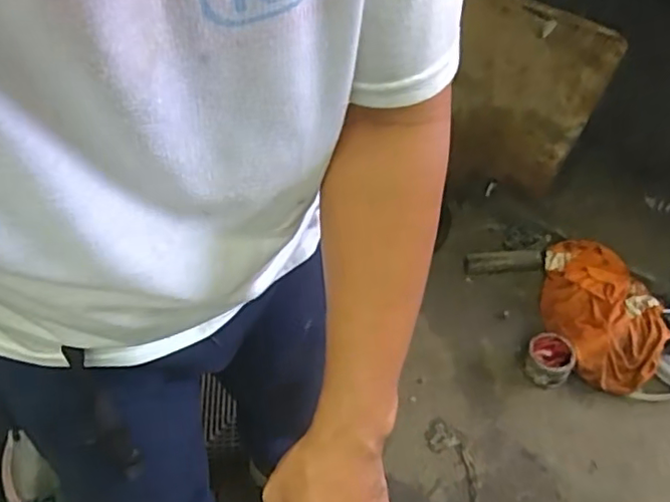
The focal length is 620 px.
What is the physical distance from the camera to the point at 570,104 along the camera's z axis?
1.32m

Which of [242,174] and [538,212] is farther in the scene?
[538,212]

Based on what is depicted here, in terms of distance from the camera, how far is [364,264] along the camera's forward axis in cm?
40.3

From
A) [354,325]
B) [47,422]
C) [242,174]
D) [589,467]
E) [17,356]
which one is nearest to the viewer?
[242,174]

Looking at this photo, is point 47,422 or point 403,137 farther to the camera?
point 47,422

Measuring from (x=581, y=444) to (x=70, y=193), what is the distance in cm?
134.7

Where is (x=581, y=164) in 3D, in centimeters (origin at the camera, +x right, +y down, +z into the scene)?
(56.8, -20.1, 143.9)

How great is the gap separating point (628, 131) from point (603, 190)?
17.7 centimetres

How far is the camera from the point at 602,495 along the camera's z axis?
1.31 metres

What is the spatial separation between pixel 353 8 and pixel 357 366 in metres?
0.24

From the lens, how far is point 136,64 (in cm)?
26.1

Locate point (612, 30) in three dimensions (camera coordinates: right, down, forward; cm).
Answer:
(51.0, -40.6, 114.8)

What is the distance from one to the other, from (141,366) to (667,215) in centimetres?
131.5

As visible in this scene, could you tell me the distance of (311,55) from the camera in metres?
0.32

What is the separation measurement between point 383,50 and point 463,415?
4.029 feet

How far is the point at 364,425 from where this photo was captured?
1.461 feet

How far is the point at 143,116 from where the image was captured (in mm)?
286

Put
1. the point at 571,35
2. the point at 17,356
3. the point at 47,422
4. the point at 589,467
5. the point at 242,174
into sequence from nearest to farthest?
the point at 242,174 < the point at 17,356 < the point at 47,422 < the point at 571,35 < the point at 589,467

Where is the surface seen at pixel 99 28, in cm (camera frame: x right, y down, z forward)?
(-8.9, -8.4, 23.0)

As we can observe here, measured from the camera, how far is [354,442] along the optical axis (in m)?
0.45

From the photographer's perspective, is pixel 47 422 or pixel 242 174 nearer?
pixel 242 174

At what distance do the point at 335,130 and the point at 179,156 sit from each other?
10.1 cm

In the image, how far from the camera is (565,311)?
1540mm
